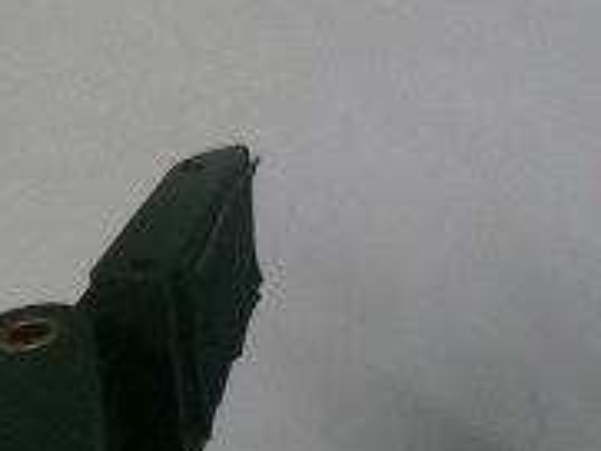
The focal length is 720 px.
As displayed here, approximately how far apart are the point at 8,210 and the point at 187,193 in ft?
0.359

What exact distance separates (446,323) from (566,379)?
25 millimetres

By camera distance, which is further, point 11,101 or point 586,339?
point 11,101

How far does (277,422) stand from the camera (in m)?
0.141

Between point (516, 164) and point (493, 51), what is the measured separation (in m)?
0.040

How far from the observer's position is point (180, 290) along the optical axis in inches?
2.89

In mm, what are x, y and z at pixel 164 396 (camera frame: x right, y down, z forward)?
(-13, 17, 76)

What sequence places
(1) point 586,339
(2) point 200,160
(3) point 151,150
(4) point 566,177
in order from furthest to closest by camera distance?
(3) point 151,150 > (4) point 566,177 > (1) point 586,339 > (2) point 200,160

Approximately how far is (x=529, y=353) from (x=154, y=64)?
0.424 ft

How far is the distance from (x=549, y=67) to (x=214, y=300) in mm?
135

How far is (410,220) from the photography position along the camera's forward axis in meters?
0.162

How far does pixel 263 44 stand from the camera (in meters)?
0.204

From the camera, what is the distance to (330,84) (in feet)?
0.625

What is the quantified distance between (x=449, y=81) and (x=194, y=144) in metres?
0.068

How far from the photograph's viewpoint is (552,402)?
0.435 ft

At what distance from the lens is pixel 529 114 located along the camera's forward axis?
17.5cm

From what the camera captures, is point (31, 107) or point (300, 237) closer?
point (300, 237)

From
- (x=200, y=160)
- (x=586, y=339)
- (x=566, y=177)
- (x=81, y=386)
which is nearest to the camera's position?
(x=81, y=386)

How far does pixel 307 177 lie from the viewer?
17.3 cm

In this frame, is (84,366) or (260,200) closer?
(84,366)

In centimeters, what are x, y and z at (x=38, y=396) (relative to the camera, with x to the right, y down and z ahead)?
(-2.2, 1.4, 6.4)

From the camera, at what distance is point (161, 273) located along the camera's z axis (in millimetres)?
72

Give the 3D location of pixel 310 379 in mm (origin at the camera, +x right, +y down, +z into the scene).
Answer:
(2, 30, 145)
